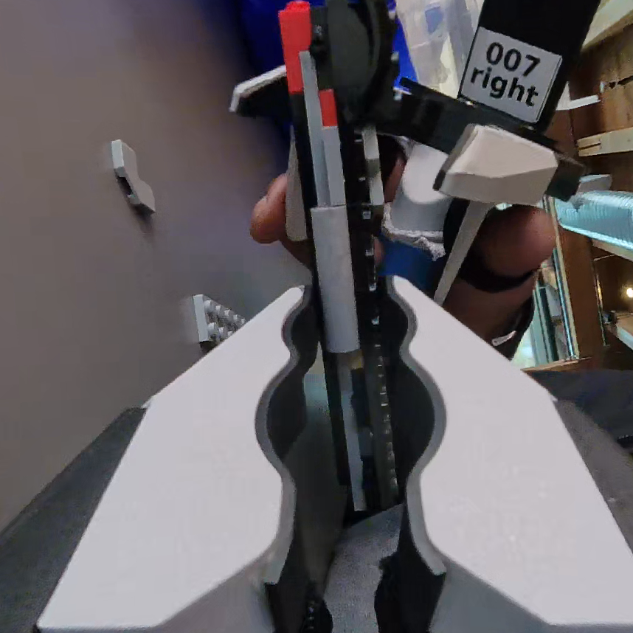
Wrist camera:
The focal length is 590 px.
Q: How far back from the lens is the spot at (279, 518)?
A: Around 7.5 cm
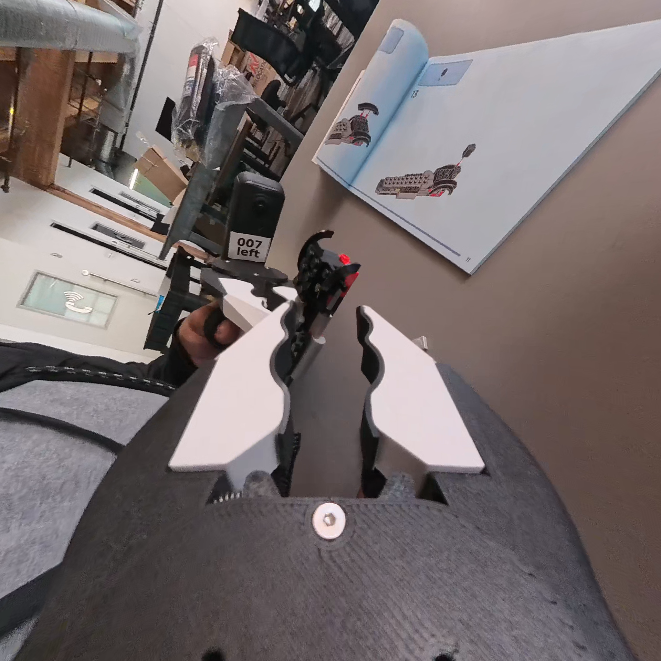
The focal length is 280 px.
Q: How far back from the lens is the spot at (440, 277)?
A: Around 17.2 cm
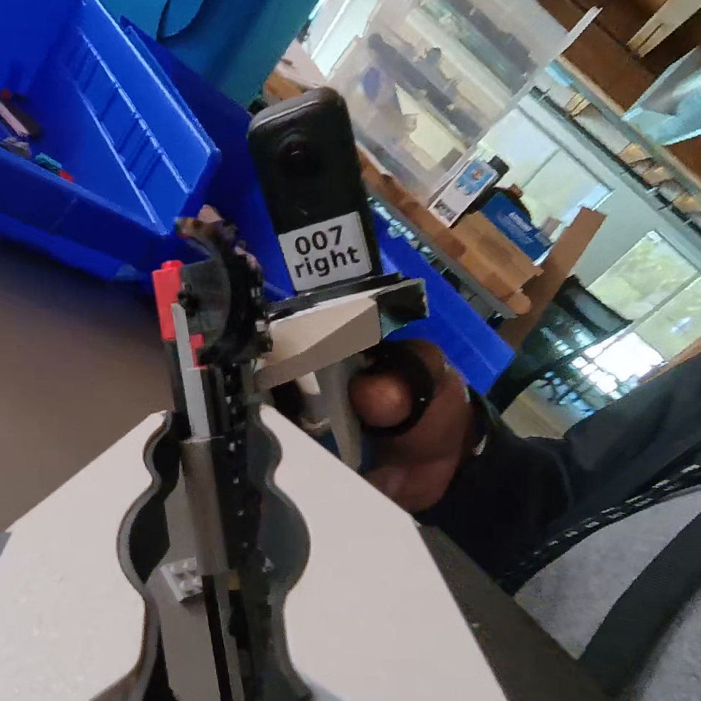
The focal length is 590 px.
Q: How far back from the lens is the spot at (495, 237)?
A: Around 170.4 cm
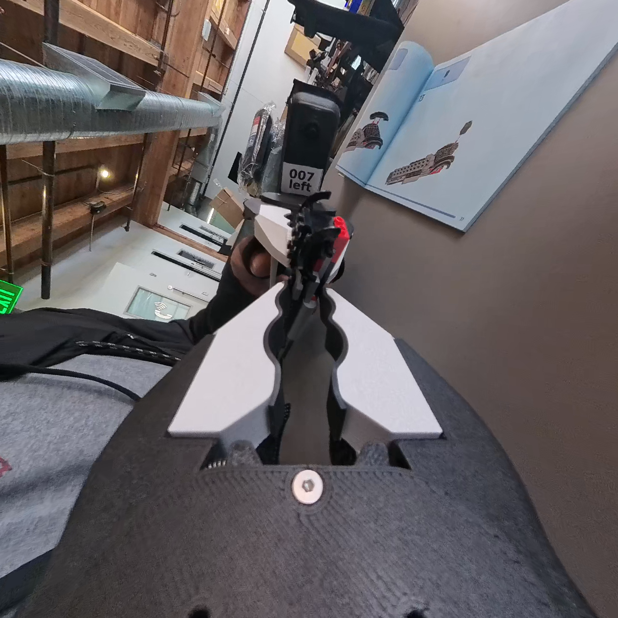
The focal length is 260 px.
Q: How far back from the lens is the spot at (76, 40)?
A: Around 299.4 cm
